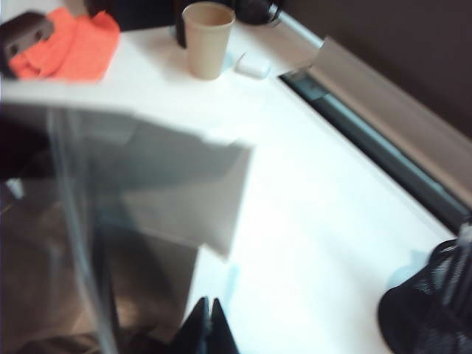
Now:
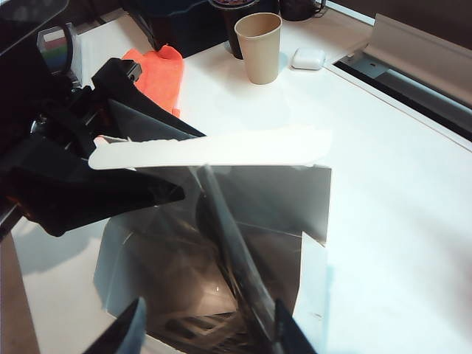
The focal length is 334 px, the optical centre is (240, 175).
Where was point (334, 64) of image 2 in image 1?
[278, 77]
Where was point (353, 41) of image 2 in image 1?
[299, 59]
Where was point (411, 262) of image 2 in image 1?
[320, 290]
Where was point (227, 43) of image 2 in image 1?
[173, 27]
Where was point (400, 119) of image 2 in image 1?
[331, 144]
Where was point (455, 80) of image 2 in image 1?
[385, 117]
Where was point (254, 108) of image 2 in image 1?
[190, 103]
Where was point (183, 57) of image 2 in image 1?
[120, 30]
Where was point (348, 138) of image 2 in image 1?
[280, 153]
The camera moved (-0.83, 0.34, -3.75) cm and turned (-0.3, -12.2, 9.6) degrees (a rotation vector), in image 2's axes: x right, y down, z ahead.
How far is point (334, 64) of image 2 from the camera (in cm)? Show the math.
Same point in image 1: (278, 77)
Lens distortion: small
Without the rotation = (278, 77) rotated by (0.3, 12.2, -9.6) degrees = (334, 60)
Shift in y = 60 − 64 = -4 px, too small to triangulate
Estimated depth ≈ 59.2 cm
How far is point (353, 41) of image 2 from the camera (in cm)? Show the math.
Same point in image 1: (299, 59)
Lens distortion: small
Without the rotation = (299, 59) rotated by (0.3, 12.2, -9.6) degrees = (354, 36)
Shift in y = 36 − 41 = -5 px, too small to triangulate
Estimated depth ≈ 62.9 cm
